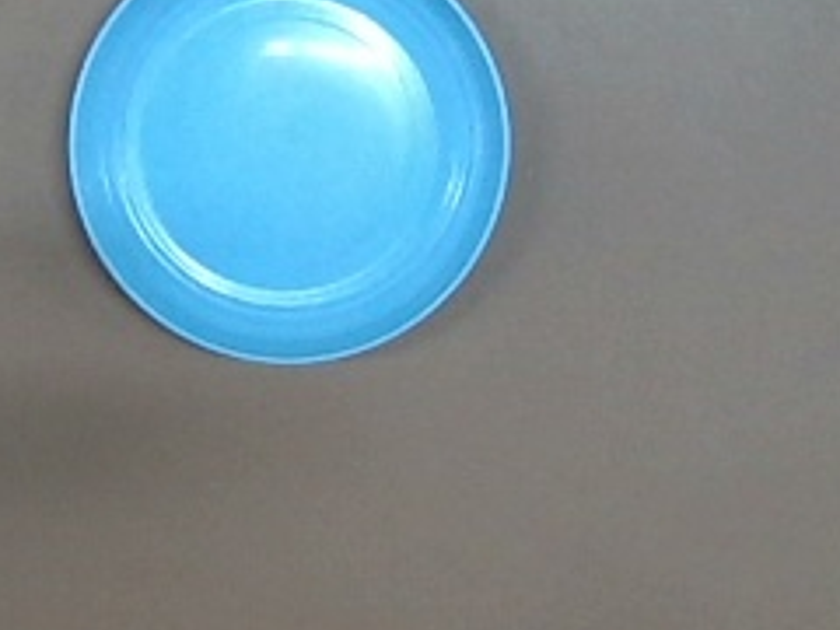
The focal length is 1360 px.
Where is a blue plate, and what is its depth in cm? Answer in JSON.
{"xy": [292, 145], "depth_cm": 62.8}
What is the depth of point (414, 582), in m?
0.66
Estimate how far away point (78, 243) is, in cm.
63.9
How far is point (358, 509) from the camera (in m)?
0.65
